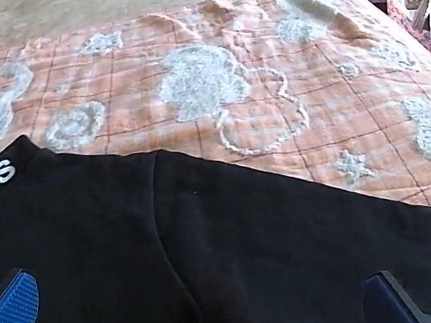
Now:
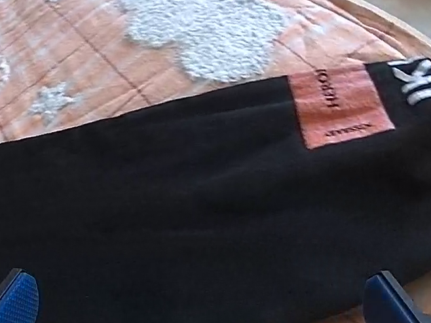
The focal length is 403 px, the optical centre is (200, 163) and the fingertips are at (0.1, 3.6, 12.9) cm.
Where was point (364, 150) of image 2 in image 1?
out of view
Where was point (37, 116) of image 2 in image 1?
[341, 173]
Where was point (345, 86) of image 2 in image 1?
out of view
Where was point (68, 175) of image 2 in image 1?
[373, 232]
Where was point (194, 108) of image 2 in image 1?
out of view
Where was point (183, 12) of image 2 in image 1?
out of view
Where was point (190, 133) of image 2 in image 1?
out of view
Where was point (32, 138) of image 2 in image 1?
[343, 190]
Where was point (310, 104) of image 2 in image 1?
out of view
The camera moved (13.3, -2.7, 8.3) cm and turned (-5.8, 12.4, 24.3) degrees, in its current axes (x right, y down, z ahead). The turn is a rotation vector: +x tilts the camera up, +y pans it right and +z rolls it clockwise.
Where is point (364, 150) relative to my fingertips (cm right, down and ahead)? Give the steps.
Same point in image 1: out of view, so can't triangulate
Estimated depth ≈ 15.9 cm
Right of the camera ≈ 6.9 cm
Down from the camera ≈ -0.6 cm
Offset = (right, down, depth) - fingertips = (6.9, -0.6, 15.9) - (0.1, 3.6, 12.9) = (6.8, -4.2, 3.0) cm
Is that point where the fingertips would close? no
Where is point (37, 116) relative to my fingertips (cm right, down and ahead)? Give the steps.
Same point in image 1: (341, 173)
Lens distortion: too large to triangulate
Estimated depth ≈ 23.4 cm
Right of the camera ≈ -10.0 cm
Down from the camera ≈ -2.9 cm
Offset = (right, down, depth) - fingertips = (-10.0, -2.9, 23.4) - (0.1, 3.6, 12.9) = (-10.1, -6.5, 10.5) cm
Is that point where the fingertips would close? no
